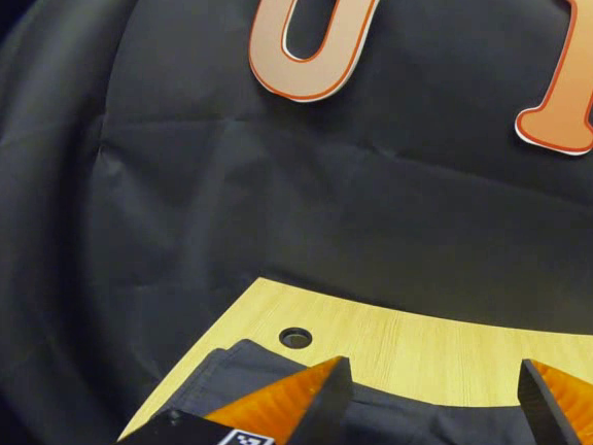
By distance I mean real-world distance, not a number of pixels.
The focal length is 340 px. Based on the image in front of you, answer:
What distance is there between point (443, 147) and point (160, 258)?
0.679 m

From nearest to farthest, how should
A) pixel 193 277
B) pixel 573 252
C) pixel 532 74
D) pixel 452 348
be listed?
pixel 532 74 < pixel 573 252 < pixel 452 348 < pixel 193 277

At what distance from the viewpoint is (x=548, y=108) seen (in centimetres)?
33.1

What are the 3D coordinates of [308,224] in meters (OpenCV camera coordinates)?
(0.023, 0.003, 0.641)

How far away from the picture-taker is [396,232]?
552 millimetres

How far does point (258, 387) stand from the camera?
0.444 m

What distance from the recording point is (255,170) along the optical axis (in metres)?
0.660

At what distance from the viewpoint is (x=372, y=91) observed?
45.1 centimetres

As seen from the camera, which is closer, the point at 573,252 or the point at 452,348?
the point at 573,252

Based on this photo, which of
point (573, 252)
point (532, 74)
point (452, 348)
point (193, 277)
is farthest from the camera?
point (193, 277)

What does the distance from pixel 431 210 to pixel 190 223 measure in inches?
20.85

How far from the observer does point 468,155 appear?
0.427 metres

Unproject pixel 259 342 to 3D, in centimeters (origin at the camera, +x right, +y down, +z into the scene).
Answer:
(-8.1, 23.4, 55.7)

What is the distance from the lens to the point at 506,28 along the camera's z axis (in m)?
0.310

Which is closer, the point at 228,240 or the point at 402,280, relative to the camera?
the point at 402,280

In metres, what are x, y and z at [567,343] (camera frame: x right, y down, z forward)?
(0.529, 0.300, 0.464)

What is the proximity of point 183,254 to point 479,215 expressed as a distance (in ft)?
2.136

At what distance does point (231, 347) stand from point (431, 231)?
0.418m

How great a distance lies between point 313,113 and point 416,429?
56.5 centimetres

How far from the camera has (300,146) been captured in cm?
57.3

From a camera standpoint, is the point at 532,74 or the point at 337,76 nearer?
the point at 532,74

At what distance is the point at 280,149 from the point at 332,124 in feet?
0.419

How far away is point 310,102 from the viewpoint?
52.1 cm
